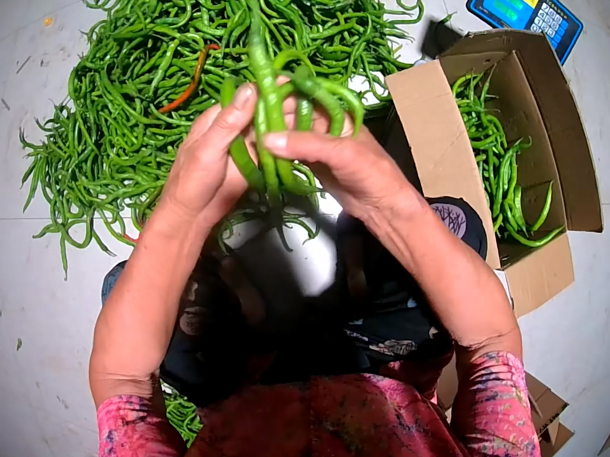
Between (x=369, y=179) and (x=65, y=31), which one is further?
(x=65, y=31)

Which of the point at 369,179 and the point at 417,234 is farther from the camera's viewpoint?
the point at 417,234

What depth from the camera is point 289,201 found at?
0.734m

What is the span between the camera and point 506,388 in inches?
9.08

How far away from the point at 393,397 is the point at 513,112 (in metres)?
0.558

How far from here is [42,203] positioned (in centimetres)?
70.3

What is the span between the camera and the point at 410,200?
0.250 meters

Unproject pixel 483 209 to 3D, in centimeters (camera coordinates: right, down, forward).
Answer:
(27.8, -2.5, 43.6)

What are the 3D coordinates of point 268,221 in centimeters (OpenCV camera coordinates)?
(-8.4, -1.6, 73.7)

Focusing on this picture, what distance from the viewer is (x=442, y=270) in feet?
0.888

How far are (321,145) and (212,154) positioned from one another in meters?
0.081

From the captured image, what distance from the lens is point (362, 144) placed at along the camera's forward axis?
0.232 meters

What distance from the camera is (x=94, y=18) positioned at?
0.694 metres

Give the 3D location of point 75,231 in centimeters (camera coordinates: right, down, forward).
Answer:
(-63.0, 2.0, 70.8)

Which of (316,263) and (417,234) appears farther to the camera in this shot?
(316,263)

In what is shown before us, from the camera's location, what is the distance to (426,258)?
0.889 feet

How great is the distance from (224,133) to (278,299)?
1.834 feet

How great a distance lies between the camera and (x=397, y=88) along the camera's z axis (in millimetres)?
444

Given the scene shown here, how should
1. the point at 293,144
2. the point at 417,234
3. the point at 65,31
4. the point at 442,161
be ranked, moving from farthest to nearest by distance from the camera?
1. the point at 65,31
2. the point at 442,161
3. the point at 417,234
4. the point at 293,144

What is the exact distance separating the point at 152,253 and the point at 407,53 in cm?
82.1

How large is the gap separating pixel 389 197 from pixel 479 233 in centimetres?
15.6

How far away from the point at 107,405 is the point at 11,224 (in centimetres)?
91.7

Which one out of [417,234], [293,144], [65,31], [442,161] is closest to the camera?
[293,144]
